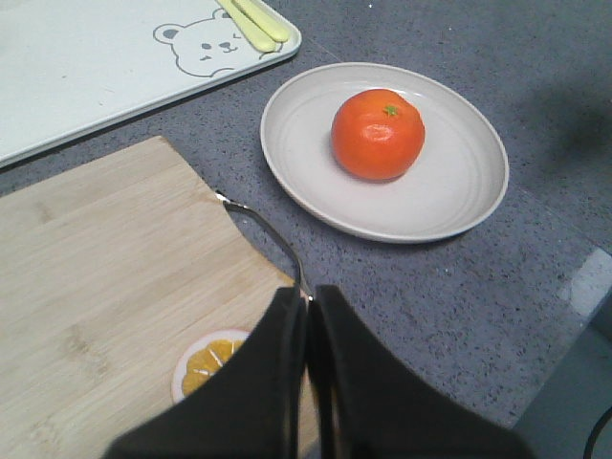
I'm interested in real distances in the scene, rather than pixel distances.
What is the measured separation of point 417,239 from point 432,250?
0.110 ft

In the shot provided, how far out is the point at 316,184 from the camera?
37.1 cm

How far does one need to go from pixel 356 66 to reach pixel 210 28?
0.525ft

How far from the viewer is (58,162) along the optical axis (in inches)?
13.84

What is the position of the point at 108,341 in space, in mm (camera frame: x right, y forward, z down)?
(-108, 258, 73)

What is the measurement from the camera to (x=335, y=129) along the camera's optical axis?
0.364m

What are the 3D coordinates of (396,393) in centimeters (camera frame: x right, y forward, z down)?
(1.3, 7.1, 2.8)

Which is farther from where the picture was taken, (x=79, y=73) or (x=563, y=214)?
(x=79, y=73)

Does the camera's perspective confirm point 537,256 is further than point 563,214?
No

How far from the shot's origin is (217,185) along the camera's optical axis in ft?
1.174

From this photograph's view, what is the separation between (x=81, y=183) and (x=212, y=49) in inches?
8.01

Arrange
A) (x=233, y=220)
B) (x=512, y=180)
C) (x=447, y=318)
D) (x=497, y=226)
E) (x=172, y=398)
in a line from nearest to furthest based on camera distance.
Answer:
1. (x=172, y=398)
2. (x=447, y=318)
3. (x=233, y=220)
4. (x=497, y=226)
5. (x=512, y=180)

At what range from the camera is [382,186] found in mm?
379

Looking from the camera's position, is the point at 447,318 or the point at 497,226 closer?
the point at 447,318

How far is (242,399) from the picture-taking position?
0.226 feet

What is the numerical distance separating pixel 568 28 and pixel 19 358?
0.658 m

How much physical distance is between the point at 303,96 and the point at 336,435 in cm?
36.4

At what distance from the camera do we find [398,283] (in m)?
0.324

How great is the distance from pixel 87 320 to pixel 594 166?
42.8 centimetres

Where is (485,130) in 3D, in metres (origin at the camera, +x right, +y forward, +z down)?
(0.153, 0.404, -0.067)

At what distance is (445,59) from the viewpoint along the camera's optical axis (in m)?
0.510

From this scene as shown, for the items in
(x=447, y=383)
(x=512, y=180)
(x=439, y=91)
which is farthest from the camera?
(x=439, y=91)

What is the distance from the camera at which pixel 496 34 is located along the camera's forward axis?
555 millimetres
